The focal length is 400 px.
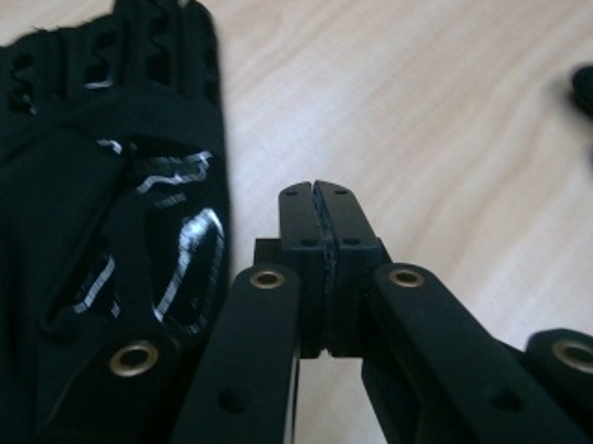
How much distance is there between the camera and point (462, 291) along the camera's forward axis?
14.5cm

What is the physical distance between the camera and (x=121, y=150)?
0.155 m

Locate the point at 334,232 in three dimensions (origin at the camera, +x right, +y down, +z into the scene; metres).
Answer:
(0.008, 0.002, 0.089)

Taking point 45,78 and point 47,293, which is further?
point 45,78

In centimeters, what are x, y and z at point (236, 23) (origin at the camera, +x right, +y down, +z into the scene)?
(-2.9, -9.5, 19.0)

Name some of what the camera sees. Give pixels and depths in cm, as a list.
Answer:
- glove (76,232): 13.8 cm

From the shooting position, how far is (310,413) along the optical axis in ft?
0.422

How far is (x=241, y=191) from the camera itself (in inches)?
6.17

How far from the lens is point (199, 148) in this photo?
0.522 feet

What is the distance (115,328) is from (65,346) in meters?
0.015

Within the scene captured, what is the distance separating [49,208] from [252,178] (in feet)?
0.249

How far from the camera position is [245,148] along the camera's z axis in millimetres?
164

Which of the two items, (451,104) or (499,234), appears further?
(451,104)

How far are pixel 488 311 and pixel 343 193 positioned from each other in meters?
0.076

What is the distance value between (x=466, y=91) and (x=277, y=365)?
0.537 feet

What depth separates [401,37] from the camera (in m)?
0.188

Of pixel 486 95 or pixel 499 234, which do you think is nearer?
pixel 499 234

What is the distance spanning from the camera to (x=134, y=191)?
0.149 metres
